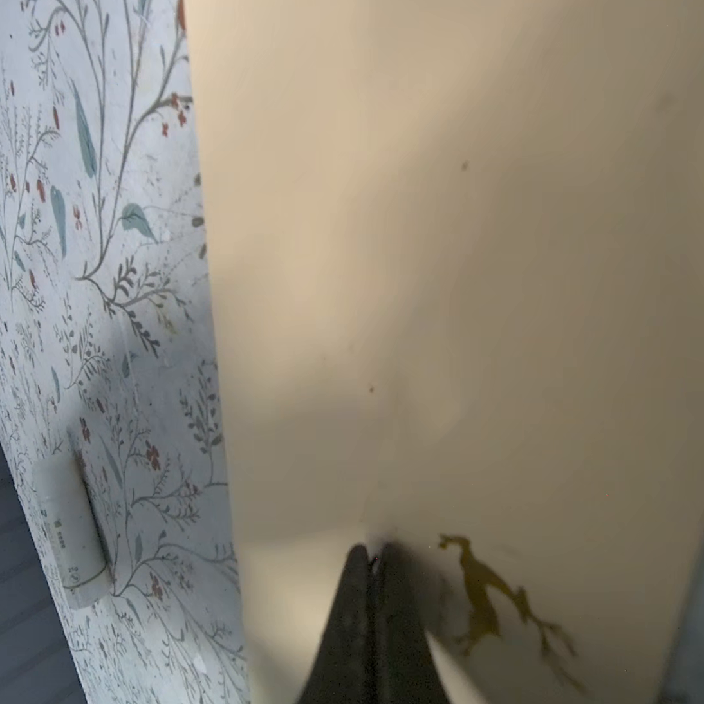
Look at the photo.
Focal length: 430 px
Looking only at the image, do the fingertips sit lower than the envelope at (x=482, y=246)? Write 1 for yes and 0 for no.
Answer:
1
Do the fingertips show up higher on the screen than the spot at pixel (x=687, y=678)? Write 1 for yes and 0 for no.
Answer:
1
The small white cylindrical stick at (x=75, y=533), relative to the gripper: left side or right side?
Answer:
left
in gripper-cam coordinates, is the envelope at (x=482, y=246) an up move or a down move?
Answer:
up
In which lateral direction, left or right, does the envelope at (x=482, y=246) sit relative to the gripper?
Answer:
right
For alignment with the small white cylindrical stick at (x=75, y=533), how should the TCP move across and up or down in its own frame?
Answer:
left by 193 millimetres, down by 154 millimetres
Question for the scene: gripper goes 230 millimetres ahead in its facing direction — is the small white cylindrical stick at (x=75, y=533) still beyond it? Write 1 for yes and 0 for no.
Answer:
0
